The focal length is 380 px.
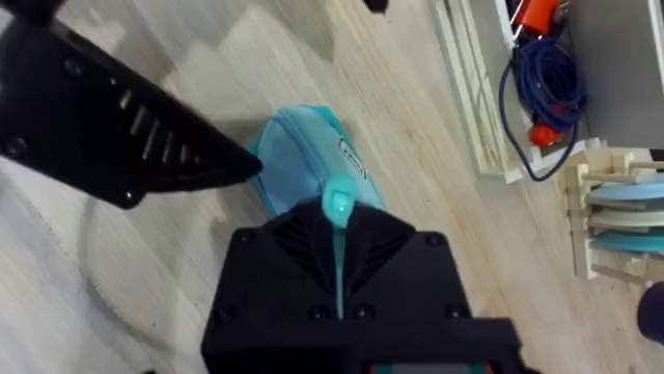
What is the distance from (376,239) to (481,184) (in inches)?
10.25

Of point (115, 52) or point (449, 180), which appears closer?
point (115, 52)

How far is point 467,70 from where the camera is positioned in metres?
0.352

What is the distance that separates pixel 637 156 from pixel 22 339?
1.975 ft

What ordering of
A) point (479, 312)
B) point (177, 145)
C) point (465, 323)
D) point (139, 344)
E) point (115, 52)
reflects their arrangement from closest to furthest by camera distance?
point (465, 323)
point (177, 145)
point (115, 52)
point (139, 344)
point (479, 312)

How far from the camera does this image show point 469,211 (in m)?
0.378

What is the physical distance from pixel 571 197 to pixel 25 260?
496 millimetres

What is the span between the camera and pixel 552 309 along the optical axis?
42.0cm

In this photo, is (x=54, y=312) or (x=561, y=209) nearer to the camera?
(x=54, y=312)

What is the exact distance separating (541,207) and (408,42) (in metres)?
0.225

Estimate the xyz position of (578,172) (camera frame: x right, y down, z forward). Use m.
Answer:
(0.252, -0.009, 0.396)

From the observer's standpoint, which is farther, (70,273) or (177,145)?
(70,273)

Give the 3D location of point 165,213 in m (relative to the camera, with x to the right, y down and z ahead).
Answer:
(-0.133, 0.025, 0.295)

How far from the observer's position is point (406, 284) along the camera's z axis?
12.6 cm

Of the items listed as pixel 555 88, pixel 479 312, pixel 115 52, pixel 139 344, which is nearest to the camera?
pixel 115 52

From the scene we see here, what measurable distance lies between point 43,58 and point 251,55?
202 millimetres

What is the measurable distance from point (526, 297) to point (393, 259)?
339 mm

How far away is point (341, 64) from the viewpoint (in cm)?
32.7

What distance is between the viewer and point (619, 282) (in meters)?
0.447

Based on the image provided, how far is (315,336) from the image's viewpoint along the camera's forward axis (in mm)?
102

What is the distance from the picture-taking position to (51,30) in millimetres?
114

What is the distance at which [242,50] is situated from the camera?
30.2cm

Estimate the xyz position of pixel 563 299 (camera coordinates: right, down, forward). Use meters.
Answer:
(0.254, 0.132, 0.424)
